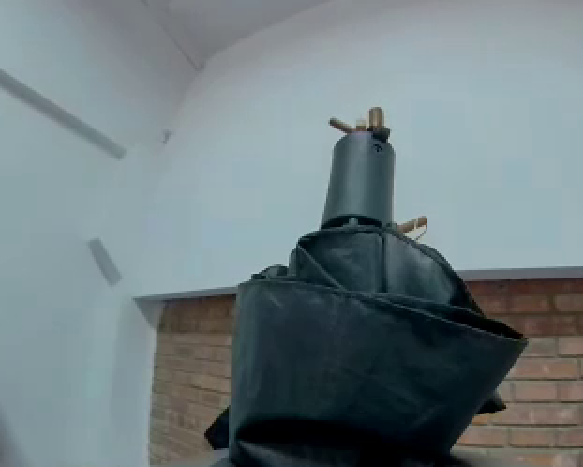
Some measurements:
Input: How far off is the spot at pixel (117, 117) from whoever took this picture? I need it in inches.
Output: 57 inches.
Input: Looking at this photo, is the spot at pixel (143, 135) or the spot at pixel (443, 357) farther from where the picture was taken?
Output: The spot at pixel (143, 135).
Input: Of the spot at pixel (137, 222) and the spot at pixel (312, 180), which has the smaller depth?
Output: The spot at pixel (312, 180).
Input: Distance from camera to the spot at pixel (567, 464) minus distance to the spot at pixel (287, 304): what is it? I need it in inches.
Output: 9 inches.
Input: Roughly how far is the spot at pixel (143, 135) from the spot at pixel (443, 357) in the actual scene? I need it in inches.
Output: 72 inches.
